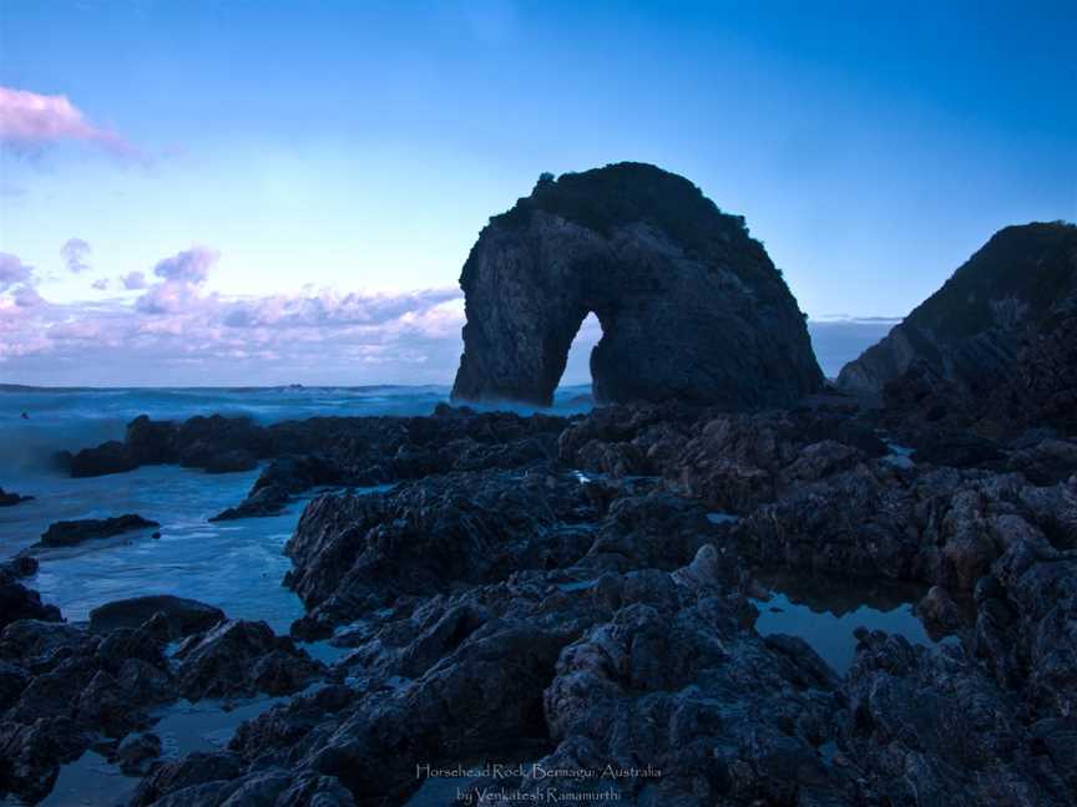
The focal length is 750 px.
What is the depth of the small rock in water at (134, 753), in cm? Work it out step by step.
Opposite edges: (113, 753), (162, 753)
True size ≈ 30.0 cm
Apparent size = 162 - 113 = 49 px
Depth = focal length · true size / apparent size = 750 · 30.0 / 49 = 459.2 cm
